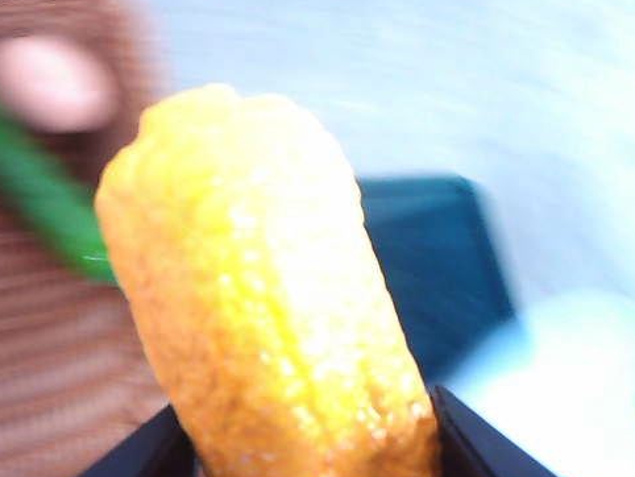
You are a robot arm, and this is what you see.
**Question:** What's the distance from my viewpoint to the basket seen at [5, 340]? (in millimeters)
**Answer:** 298 mm.

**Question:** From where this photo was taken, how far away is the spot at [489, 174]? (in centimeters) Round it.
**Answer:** 54 cm.

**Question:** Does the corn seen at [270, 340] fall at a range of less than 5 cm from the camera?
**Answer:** No.

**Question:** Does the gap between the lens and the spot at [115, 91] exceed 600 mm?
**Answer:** No.

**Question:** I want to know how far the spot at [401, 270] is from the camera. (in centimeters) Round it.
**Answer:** 45 cm.

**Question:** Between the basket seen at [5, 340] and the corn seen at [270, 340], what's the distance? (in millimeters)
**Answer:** 261 mm.

